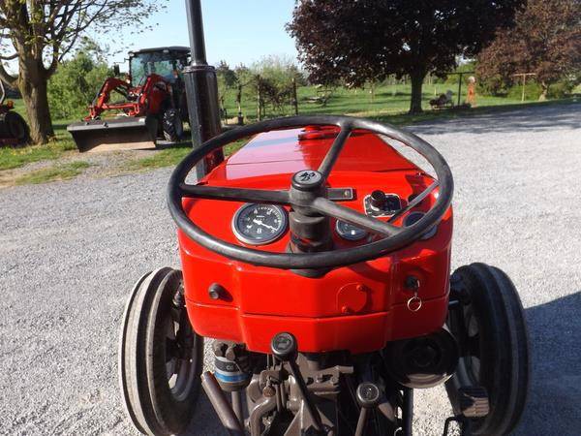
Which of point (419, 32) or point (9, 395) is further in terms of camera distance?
point (419, 32)

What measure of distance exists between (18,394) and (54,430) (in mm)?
397

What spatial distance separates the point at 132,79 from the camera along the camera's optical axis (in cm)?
1254

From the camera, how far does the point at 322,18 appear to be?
561 inches

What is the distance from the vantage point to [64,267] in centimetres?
398

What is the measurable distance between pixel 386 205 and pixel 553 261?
2735 mm

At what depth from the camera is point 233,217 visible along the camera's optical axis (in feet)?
4.92

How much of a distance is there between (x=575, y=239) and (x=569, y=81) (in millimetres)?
28711

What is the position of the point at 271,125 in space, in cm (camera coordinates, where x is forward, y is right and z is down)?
(174, -6, -32)

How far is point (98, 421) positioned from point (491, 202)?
13.7 feet

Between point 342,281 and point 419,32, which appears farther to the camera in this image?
point 419,32

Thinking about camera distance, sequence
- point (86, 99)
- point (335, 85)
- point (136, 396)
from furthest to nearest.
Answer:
point (86, 99)
point (335, 85)
point (136, 396)

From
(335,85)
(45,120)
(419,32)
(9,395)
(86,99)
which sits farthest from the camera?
(86,99)

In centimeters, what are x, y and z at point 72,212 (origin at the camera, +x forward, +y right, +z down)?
(558, -239, -6)

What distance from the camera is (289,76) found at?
74.2 feet

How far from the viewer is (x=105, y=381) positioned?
2523 millimetres

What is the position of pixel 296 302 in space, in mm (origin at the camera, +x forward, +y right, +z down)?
(1330, 16, 221)

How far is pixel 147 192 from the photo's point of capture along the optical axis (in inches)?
249

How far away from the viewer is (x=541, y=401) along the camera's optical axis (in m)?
2.23

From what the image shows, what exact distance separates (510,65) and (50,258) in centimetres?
2801

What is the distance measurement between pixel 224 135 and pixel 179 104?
35.9ft

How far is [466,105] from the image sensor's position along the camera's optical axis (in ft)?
56.2

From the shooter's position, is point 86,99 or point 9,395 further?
point 86,99
